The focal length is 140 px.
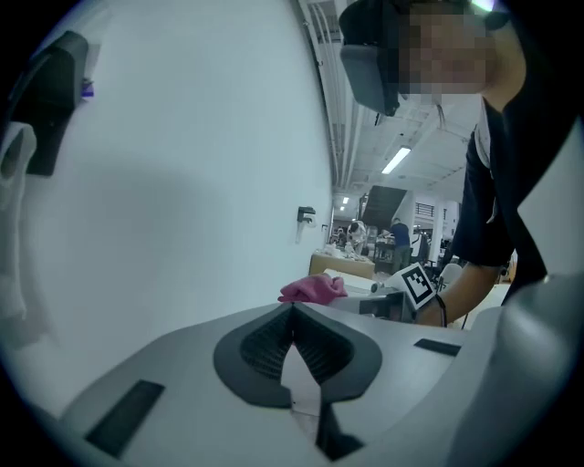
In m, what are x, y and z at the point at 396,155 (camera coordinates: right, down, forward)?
(1.923, -1.416, 1.928)

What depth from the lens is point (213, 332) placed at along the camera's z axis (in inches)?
2.46

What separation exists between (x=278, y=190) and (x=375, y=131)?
2642 mm

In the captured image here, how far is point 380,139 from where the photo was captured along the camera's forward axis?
2050 mm

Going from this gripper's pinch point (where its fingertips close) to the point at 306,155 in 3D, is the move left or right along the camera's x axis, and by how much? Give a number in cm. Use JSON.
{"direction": "right", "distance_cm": 11.4}

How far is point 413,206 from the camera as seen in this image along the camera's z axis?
332.9 centimetres

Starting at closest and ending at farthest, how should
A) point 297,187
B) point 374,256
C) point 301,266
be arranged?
point 297,187 → point 301,266 → point 374,256

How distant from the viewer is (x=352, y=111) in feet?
4.403

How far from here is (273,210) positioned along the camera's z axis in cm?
56.9

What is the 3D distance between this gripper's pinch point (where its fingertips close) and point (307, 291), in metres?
0.070

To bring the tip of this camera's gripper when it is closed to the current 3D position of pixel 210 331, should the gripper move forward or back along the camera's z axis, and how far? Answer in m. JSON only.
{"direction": "back", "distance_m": 0.047}

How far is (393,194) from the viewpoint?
3.899 m

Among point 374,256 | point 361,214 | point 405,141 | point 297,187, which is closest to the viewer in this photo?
point 297,187

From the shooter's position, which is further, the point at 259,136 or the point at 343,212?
the point at 343,212

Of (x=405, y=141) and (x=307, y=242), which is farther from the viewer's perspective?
(x=405, y=141)

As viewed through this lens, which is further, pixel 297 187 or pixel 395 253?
pixel 395 253

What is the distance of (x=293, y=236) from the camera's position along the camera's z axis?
89.7cm

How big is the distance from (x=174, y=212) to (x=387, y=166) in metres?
3.434

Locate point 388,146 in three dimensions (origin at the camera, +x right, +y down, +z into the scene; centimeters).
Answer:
(197.3, -175.8, 215.0)

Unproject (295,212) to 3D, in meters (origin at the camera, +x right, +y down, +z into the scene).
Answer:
(0.035, -0.133, 0.871)

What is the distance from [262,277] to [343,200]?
5559 millimetres

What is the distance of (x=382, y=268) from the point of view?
3390 millimetres

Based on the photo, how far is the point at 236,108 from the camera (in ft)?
0.896

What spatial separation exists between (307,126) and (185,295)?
4.012 ft

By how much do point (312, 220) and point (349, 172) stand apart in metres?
2.993

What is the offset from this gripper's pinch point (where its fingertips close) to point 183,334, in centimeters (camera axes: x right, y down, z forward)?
(-6.7, 0.3, -5.5)

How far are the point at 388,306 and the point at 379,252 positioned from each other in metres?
4.104
